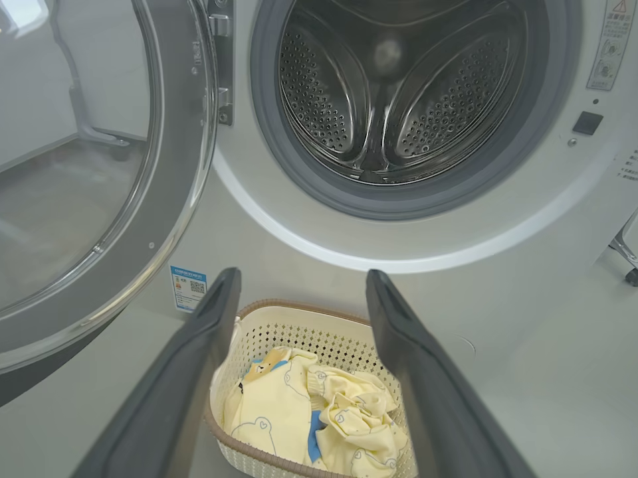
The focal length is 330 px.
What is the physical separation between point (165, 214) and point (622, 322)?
1107 millimetres

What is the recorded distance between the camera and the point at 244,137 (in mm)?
412

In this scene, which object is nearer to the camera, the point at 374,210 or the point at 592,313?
the point at 374,210

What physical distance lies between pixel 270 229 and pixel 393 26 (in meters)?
0.422

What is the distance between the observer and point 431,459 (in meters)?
0.061

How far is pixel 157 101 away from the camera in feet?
0.881

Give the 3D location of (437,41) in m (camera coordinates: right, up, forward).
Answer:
(0.212, 0.354, 0.581)

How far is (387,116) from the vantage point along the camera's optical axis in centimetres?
68.0

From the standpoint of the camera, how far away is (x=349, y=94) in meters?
0.638

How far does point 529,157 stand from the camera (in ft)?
1.245

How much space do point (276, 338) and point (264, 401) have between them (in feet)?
0.395

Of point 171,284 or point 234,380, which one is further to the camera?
point 171,284

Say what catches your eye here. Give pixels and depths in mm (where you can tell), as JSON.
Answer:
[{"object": "basket", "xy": [302, 308], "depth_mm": 529}, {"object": "door", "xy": [44, 198]}]

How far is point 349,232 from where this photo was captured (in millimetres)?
476

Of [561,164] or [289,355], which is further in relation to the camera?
[289,355]

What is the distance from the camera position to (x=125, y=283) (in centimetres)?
22.4

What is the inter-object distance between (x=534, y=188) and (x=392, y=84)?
367mm

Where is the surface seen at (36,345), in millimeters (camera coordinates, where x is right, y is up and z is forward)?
(-157, -60, 170)
